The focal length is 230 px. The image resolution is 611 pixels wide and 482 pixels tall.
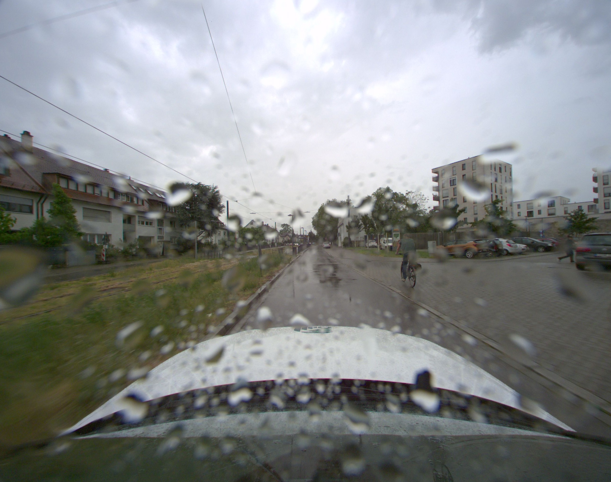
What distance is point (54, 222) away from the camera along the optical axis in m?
19.8

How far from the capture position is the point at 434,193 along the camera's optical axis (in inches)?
2656

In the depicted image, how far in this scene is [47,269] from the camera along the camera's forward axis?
17017 millimetres

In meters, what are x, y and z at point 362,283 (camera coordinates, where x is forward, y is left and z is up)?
(7.99, -1.84, -1.53)

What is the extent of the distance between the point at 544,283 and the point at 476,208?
62957 millimetres

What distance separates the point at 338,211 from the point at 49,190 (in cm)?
6167

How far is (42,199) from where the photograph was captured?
68.1ft

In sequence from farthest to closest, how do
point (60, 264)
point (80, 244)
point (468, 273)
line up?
point (80, 244)
point (60, 264)
point (468, 273)

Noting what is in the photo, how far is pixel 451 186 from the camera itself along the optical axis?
63.2 m

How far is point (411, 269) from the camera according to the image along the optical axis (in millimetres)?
7034

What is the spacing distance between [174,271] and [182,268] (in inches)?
92.4

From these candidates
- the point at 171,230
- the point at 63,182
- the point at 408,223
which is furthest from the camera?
the point at 408,223

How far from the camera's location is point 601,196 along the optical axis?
54.2 metres

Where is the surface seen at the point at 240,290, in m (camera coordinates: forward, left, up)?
(6.54, 1.99, -1.44)

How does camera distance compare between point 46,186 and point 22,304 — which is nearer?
point 22,304

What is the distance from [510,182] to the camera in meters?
63.9

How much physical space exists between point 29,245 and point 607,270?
1389 inches

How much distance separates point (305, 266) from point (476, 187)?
62630 mm

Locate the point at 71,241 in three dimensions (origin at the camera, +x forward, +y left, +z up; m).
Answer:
(19.34, 20.13, -0.13)

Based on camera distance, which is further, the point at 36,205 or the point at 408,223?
the point at 408,223

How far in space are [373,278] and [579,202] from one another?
107 metres

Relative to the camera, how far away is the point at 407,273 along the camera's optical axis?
7304 millimetres

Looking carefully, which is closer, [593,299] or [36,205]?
[593,299]
